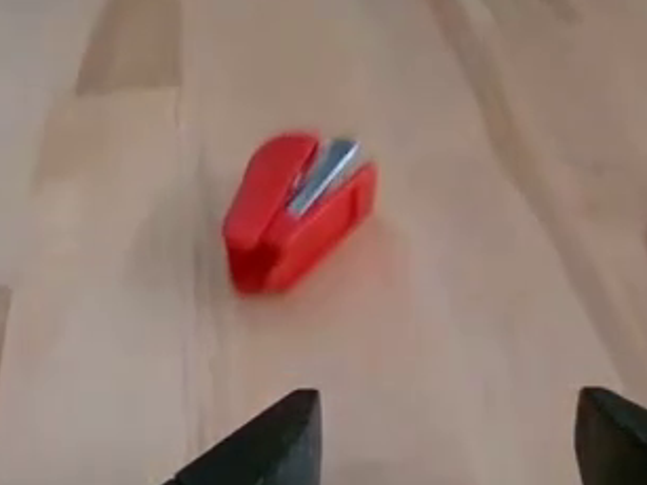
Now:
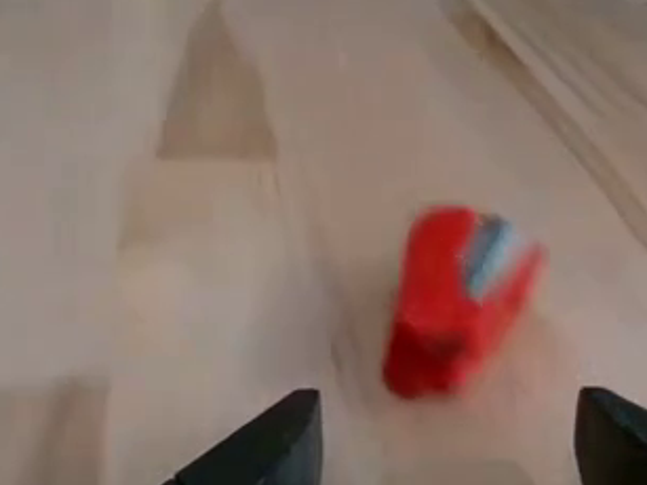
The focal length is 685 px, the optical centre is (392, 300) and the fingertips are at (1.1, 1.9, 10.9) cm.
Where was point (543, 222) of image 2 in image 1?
[407, 135]
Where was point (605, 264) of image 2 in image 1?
[455, 171]
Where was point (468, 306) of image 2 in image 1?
[287, 221]
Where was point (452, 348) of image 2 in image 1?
[268, 255]
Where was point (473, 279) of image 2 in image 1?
[296, 198]
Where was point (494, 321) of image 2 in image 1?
[315, 231]
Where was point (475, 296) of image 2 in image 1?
[294, 212]
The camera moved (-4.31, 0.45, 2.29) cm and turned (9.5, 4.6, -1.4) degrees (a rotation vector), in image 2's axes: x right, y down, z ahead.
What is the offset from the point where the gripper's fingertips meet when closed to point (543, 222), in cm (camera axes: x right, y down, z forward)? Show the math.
Same point in image 1: (407, 135)
Lens distortion: small
Without the rotation = (407, 135) rotated by (-9.5, -4.6, 1.4) degrees = (355, 251)
Shift in x = 355 − 543 = -188 px
Pixels from centre = 355 − 392 = -37 px
Depth = (focal length × move right − pixels from centre × move ahead) / shift = (685 × (-4.31) − (-37) × 2.29) / (-188) = (-2952.35 − (-84.73)) / (-188) = -2867.62 / (-188) = 15.3 cm
Right of the camera = (x − centre x) × depth / focal length = (543 − 392) × 15.3 / 685 = 3.4 cm
Down from the camera = (y − centre y) × depth / focal length = (222 − 300) × 15.3 / 685 = -1.7 cm
Offset = (right, down, depth) − fingertips = (3.4, -1.7, 15.3) − (1.1, 1.9, 10.9) = (2.3, -3.6, 4.4) cm
Would the fingertips close on that exact spot? no
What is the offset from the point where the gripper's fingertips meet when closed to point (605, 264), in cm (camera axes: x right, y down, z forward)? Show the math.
Same point in image 1: (455, 171)
Lens distortion: small
Without the rotation = (455, 171) rotated by (-9.5, -4.6, 1.4) degrees = (401, 287)
Shift in x = 401 − 605 = -204 px
Pixels from centre = 401 − 392 = 9 px
Depth = (focal length × move right − pixels from centre × move ahead) / shift = (685 × (-4.31) − 9 × 2.29) / (-204) = (-2952.35 − 20.61) / (-204) = -2972.96 / (-204) = 14.6 cm
Right of the camera = (x − centre x) × depth / focal length = (605 − 392) × 14.6 / 685 = 4.5 cm
Down from the camera = (y − centre y) × depth / focal length = (264 − 300) × 14.6 / 685 = -0.8 cm
Offset = (right, down, depth) − fingertips = (4.5, -0.8, 14.6) − (1.1, 1.9, 10.9) = (3.4, -2.7, 3.7) cm
Would the fingertips close on that exact spot? no
